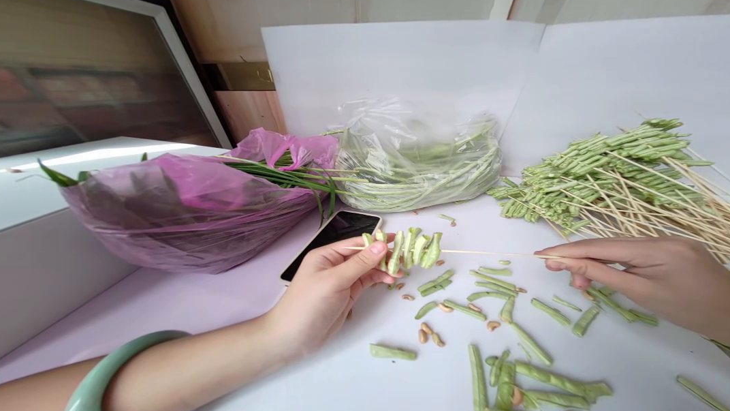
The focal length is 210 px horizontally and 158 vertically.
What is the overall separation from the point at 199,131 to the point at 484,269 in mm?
725

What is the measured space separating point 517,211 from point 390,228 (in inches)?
8.37

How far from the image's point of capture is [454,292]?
23.9 centimetres

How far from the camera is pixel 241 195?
0.20 m

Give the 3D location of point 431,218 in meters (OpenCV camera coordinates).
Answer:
(0.113, 0.028, 0.354)

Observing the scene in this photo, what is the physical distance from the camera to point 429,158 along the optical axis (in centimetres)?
41.4

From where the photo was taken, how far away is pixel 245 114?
0.54m

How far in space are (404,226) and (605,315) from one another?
23.7cm

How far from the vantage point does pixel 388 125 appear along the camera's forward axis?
322mm

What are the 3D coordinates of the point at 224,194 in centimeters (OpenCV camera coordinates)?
(-12.1, -1.3, 19.0)

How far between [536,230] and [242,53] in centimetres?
74.2

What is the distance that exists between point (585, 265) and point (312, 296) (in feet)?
0.71

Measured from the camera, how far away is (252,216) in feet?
0.74

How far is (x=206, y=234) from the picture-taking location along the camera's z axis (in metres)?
0.21

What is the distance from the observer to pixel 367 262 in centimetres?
17.6

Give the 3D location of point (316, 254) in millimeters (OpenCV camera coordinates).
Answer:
(-42, 56, 195)

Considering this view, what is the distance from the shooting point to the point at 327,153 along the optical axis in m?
0.33
